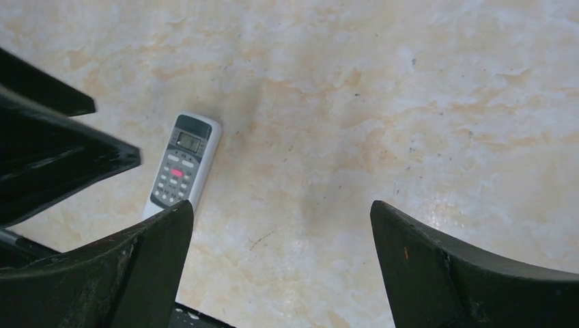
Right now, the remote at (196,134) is 0.195 m from the gripper tips.
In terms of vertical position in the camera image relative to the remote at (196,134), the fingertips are further down.
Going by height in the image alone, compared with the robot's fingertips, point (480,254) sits lower.
